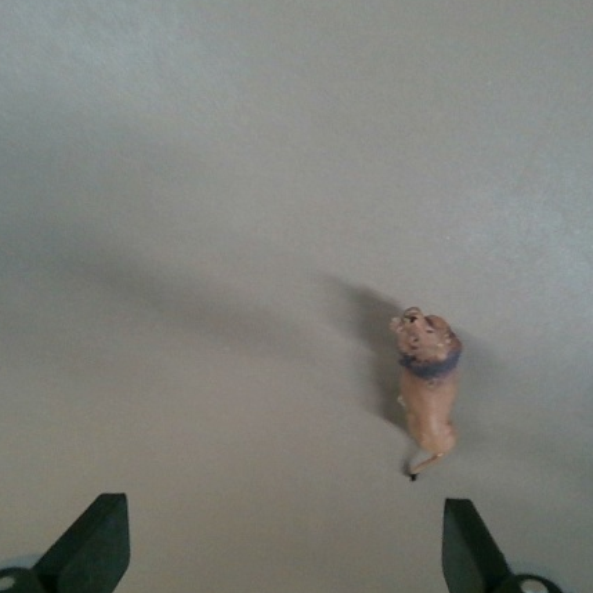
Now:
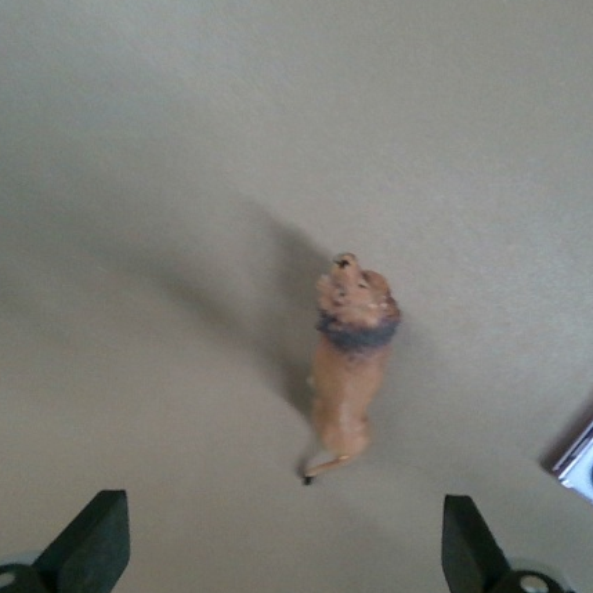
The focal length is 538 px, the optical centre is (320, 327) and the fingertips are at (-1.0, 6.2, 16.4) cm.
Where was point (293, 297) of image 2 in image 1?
[373, 338]
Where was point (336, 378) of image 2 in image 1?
[422, 397]
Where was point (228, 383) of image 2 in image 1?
[336, 413]
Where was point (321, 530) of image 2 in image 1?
[432, 514]
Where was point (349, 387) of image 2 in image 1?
[433, 403]
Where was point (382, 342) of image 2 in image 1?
[452, 366]
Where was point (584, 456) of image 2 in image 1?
out of view
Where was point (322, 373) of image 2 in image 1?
[410, 395]
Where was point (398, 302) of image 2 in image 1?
[457, 330]
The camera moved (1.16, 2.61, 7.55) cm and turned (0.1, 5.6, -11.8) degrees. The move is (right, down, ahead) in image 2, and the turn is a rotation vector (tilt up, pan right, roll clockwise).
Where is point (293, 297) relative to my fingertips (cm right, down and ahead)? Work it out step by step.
Same point in image 1: (373, 338)
Lens distortion: small
Corrected for the turn = (373, 338) rotated by (-0.1, -5.6, 11.8) degrees = (317, 344)
Shift in y = 344 - 297 = 47 px
Pixels from centre = 344 - 327 = 17 px
Depth = (focal length * move down - pixels from centre * move ahead) / shift = (538 * 2.61 - 17 * 7.55) / 47 = (1404.18 - 128.35) / 47 = 1275.83 / 47 = 27.1 cm
Right of the camera = (x - centre x) * depth / focal length = (293 - 320) * 27.1 / 538 = -1.4 cm
Down from the camera = (y - centre y) * depth / focal length = (297 - 327) * 27.1 / 538 = -1.5 cm
From the fingertips = (right, down, depth) - fingertips = (-1.4, -1.5, 27.1) - (-1.0, 6.2, 16.4) = (-0.4, -7.7, 10.7) cm
Between the fingers? no
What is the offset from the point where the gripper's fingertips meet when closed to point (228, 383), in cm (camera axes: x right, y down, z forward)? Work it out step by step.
Same point in image 1: (336, 413)
Lens distortion: small
Corrected for the turn = (336, 413) rotated by (-0.1, -5.6, 11.8) degrees = (266, 410)
Shift in x = 266 - 228 = 38 px
Pixels from centre = 266 - 320 = -54 px
Depth = (focal length * move right - pixels from centre * move ahead) / shift = (538 * 1.16 - (-54) * 7.55) / 38 = (624.08 - (-407.7)) / 38 = 1031.78 / 38 = 27.2 cm
Right of the camera = (x - centre x) * depth / focal length = (228 - 320) * 27.2 / 538 = -4.7 cm
Down from the camera = (y - centre y) * depth / focal length = (383 - 327) * 27.2 / 538 = 2.8 cm
From the fingertips = (right, down, depth) - fingertips = (-4.7, 2.8, 27.2) - (-1.0, 6.2, 16.4) = (-3.7, -3.4, 10.8) cm
Between the fingers? no
